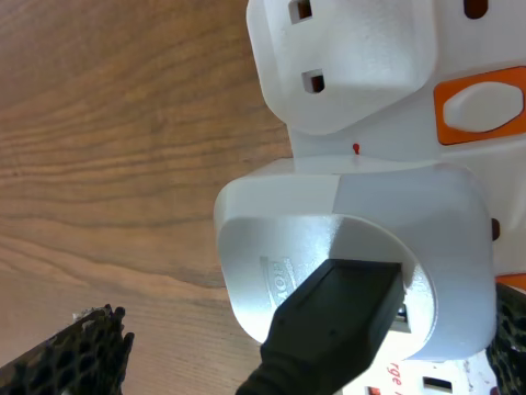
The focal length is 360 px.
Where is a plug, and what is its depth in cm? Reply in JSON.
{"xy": [346, 51], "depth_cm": 8.8}
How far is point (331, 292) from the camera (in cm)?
6.2
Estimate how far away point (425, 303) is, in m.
0.07
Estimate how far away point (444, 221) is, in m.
0.07
